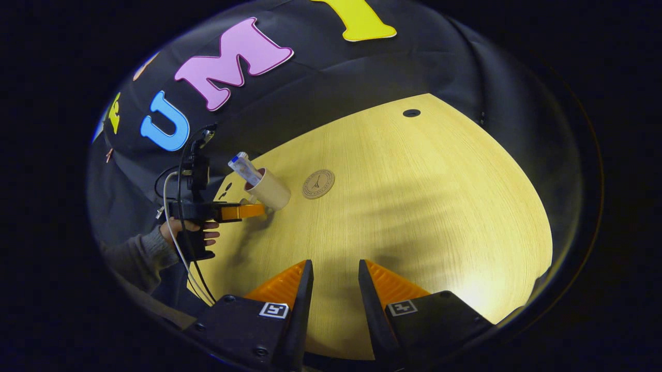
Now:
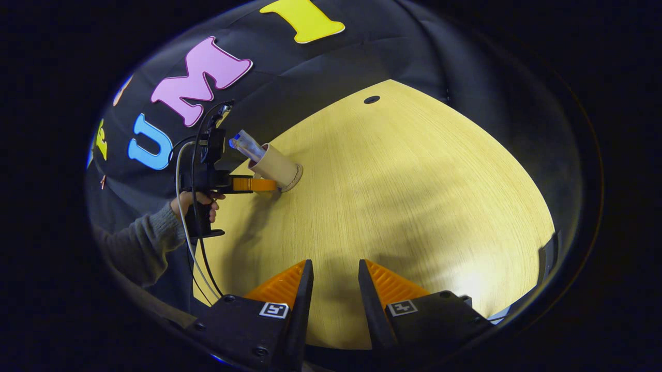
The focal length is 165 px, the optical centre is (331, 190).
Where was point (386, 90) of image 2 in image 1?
[425, 104]
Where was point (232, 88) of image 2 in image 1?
[266, 76]
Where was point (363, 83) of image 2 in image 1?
[402, 93]
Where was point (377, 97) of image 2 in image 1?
[417, 111]
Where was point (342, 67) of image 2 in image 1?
[385, 73]
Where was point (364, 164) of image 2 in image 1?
[404, 181]
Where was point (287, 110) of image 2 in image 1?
[319, 108]
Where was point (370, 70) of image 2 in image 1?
[411, 80]
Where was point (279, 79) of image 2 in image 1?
[318, 75]
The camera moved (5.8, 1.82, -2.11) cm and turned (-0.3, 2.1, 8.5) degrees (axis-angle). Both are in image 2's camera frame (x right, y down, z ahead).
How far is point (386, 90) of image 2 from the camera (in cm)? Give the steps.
Same point in image 1: (425, 104)
Lens distortion: too large to triangulate
Estimated depth ≈ 43.0 cm
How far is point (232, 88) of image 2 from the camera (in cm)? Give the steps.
Same point in image 1: (266, 76)
Lens distortion: too large to triangulate
Estimated depth ≈ 38.1 cm
